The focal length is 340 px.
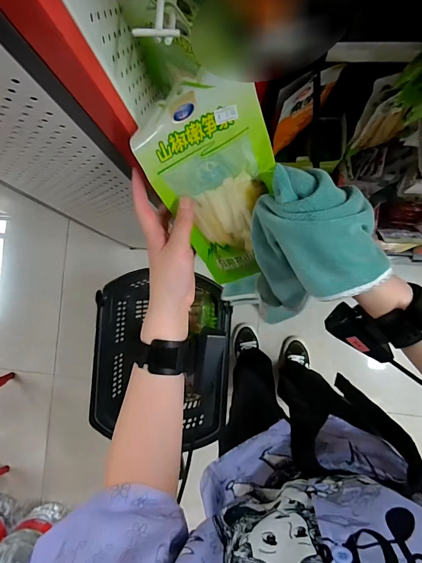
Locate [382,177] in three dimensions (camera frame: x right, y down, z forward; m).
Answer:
(0.443, -0.267, 0.871)

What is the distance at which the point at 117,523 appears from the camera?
0.274m

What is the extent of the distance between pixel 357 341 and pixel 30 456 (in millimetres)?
1476

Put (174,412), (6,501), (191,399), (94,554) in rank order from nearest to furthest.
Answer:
(94,554) → (174,412) → (191,399) → (6,501)

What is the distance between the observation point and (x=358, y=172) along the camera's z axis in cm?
86.7

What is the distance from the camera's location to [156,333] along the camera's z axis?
346mm

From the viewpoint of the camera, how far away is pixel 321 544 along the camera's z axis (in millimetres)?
221

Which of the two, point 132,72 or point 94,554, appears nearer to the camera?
point 94,554

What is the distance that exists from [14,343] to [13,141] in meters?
1.257

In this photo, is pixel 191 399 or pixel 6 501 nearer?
pixel 191 399

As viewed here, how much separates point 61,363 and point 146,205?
119.9 centimetres

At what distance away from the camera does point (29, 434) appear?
135.3 cm

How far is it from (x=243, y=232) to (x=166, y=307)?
113 millimetres

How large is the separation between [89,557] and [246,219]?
31.1 cm

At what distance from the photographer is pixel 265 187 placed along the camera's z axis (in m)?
0.316

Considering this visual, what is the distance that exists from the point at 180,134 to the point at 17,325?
143.4 centimetres

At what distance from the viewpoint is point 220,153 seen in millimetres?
312

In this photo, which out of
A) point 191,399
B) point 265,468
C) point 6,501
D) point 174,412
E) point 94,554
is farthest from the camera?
point 6,501

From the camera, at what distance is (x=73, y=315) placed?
4.577 feet

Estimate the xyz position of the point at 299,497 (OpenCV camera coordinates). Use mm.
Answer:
(73, 179, 280)

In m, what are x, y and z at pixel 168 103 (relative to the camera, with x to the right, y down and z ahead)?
(-0.041, -0.169, 0.321)

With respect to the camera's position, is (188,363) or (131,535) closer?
(131,535)

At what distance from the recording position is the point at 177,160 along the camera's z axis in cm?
33.1
